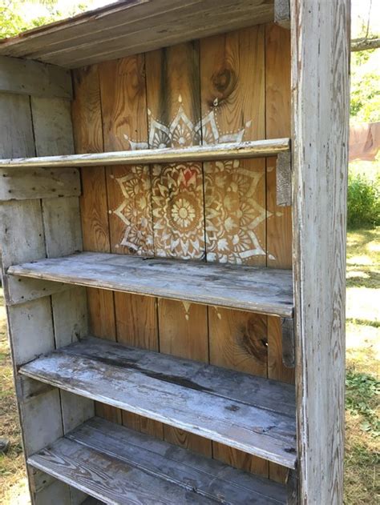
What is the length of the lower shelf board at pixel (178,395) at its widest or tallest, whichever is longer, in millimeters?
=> 740mm
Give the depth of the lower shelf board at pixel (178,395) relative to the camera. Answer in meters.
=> 1.76m
